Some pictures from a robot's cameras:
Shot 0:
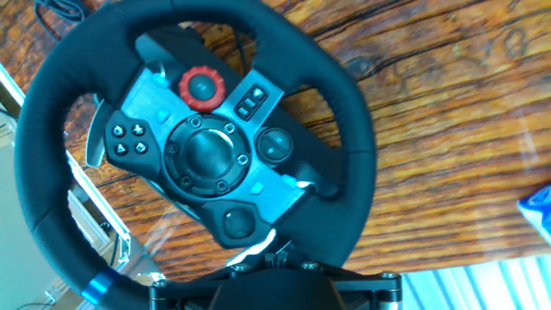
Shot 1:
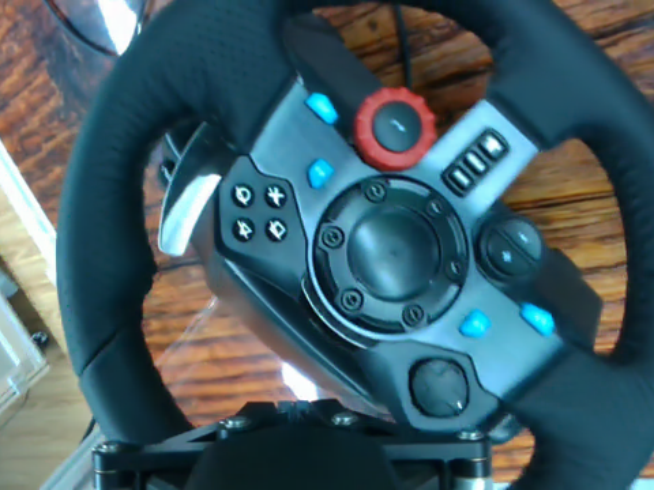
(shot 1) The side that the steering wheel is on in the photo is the left.
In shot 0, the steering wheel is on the left.
